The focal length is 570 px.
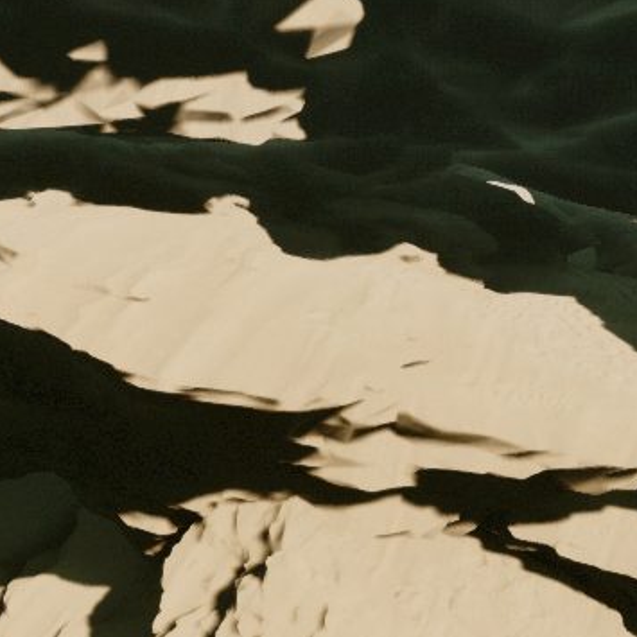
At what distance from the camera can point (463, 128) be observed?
16255mm

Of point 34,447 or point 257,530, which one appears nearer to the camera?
point 257,530

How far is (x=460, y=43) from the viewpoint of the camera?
506 inches

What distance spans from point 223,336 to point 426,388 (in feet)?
13.3

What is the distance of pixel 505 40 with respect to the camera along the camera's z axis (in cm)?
1239

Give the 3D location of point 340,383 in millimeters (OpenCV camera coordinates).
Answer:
(449, 1131, 10515)

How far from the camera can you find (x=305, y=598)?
33.5 feet

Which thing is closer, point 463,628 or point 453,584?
point 463,628

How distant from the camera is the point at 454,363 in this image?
1235 centimetres

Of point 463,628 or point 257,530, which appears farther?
point 257,530

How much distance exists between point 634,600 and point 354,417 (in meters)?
8.50

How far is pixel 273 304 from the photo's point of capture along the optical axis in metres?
12.0

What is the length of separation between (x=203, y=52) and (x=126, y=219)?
154 inches

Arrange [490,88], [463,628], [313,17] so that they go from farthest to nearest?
1. [490,88]
2. [313,17]
3. [463,628]

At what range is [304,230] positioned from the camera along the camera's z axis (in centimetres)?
1566

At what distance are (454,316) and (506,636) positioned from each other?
6.16m

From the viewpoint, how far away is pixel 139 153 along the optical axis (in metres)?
14.6

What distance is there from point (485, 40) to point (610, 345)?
7.87 m

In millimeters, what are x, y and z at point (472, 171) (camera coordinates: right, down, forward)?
(8760, -8324, 30935)

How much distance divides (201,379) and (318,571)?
399 cm

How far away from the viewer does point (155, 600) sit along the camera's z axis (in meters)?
15.7

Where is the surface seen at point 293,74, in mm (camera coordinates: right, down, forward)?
(-507, -5438, 12504)

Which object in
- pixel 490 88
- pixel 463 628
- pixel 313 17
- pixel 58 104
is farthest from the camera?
pixel 490 88
